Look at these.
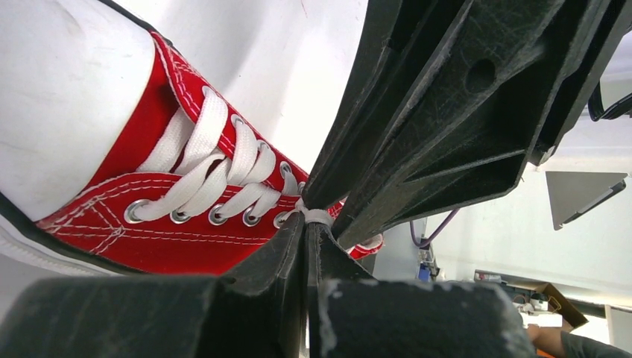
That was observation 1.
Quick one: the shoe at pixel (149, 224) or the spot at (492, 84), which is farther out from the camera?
The shoe at pixel (149, 224)

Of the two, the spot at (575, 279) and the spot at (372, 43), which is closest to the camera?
The spot at (372, 43)

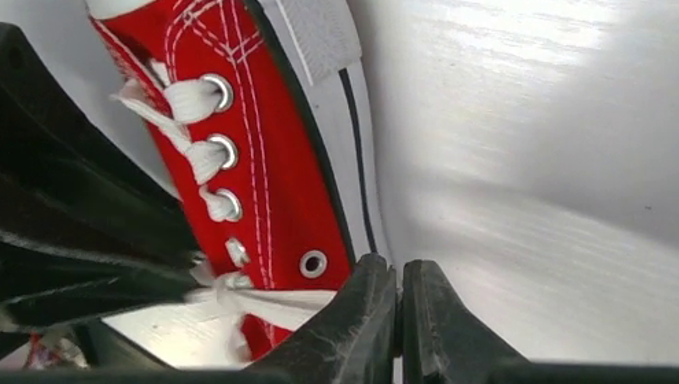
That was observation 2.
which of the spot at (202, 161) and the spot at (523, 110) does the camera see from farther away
The spot at (202, 161)

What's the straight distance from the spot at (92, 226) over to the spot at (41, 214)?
1.6 cm

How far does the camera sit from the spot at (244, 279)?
19.5 cm

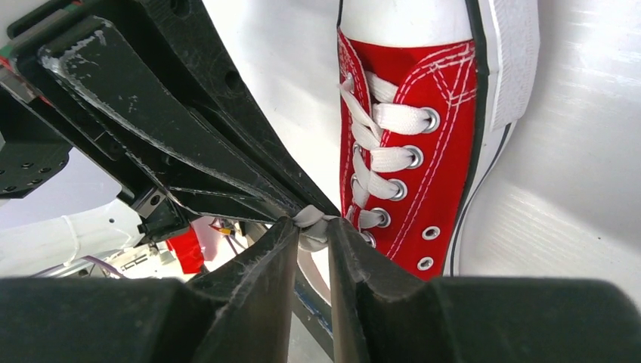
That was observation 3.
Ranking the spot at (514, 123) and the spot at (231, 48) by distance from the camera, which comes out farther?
The spot at (231, 48)

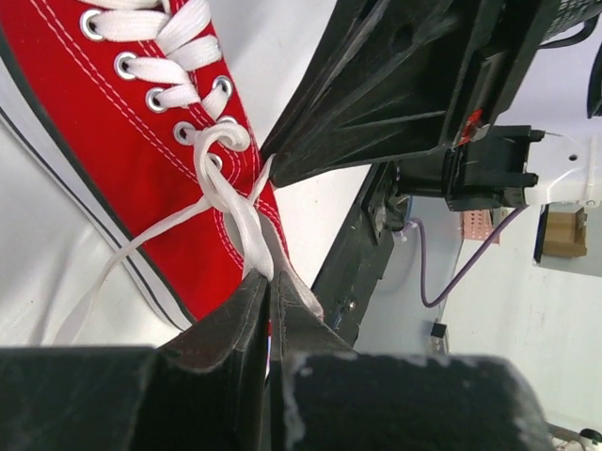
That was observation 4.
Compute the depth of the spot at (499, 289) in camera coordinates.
246.5 cm

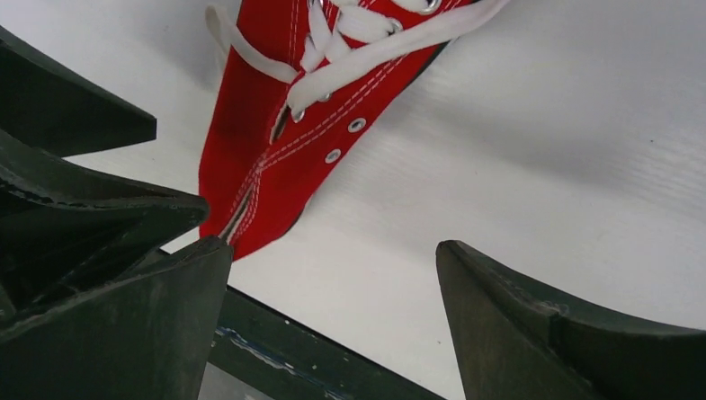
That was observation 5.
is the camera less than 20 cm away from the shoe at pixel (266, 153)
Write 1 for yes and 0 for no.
1

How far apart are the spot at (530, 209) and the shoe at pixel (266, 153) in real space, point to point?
13.4 cm

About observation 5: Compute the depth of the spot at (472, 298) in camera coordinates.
11.2 cm

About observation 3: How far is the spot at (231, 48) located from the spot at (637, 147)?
31.7 cm

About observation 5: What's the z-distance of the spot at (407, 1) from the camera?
12.8 cm

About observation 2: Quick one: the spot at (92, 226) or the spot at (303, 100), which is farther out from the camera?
The spot at (92, 226)

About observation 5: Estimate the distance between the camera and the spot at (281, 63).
16.9 cm

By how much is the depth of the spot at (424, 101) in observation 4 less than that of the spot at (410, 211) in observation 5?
5.2 cm

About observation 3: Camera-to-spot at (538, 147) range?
13.5 cm

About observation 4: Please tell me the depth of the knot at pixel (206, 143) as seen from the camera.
16.1 cm

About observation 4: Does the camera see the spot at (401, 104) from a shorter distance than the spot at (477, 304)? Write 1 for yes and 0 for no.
1

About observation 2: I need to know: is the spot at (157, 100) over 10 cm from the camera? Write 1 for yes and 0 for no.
1

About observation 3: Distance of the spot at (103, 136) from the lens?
13.2 cm

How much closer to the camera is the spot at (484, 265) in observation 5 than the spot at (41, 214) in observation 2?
9.8 cm

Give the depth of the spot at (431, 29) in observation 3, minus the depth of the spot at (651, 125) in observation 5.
-5.3 cm

